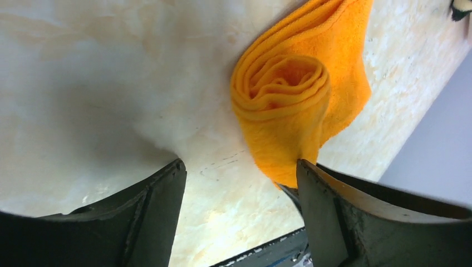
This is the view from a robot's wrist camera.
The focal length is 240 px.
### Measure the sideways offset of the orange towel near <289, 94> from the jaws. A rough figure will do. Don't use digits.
right twenty-seven millimetres

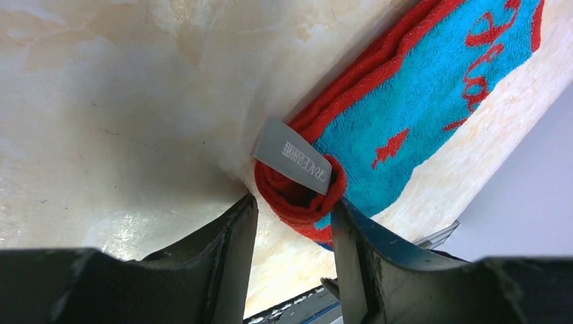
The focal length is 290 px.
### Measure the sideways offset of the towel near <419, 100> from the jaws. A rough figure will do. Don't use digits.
right seventy-five millimetres

